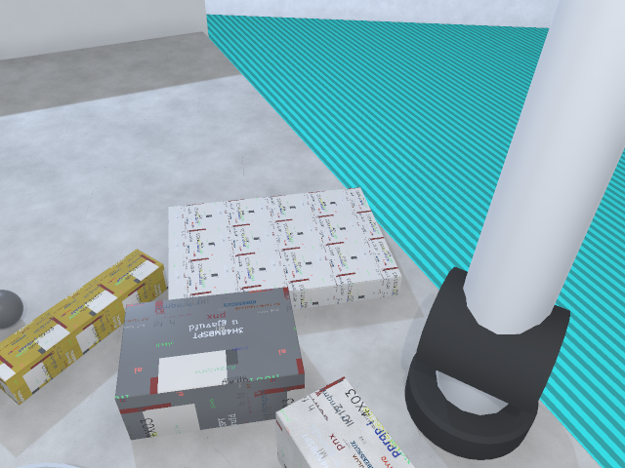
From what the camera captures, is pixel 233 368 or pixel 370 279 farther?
pixel 370 279

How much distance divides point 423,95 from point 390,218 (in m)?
0.935

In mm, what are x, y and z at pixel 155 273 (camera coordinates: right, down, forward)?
(-166, 42, 565)

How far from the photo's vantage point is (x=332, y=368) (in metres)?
0.518

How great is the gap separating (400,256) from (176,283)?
26.4cm

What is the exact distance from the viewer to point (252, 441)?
18.08 inches

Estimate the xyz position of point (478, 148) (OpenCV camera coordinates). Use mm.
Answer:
(642, -331, 2062)

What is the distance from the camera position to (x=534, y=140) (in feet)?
1.086

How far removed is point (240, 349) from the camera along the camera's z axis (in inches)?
17.85

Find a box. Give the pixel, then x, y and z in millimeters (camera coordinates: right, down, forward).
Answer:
[208, 362], at (-87, 107, 443)

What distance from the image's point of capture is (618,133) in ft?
1.030

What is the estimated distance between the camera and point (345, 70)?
2.589 meters

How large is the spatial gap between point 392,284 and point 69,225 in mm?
409

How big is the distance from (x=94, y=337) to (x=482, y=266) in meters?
0.375

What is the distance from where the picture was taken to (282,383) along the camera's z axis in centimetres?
44.1

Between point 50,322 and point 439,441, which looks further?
point 50,322

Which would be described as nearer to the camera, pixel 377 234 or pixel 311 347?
pixel 311 347

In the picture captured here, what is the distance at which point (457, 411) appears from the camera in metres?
0.446
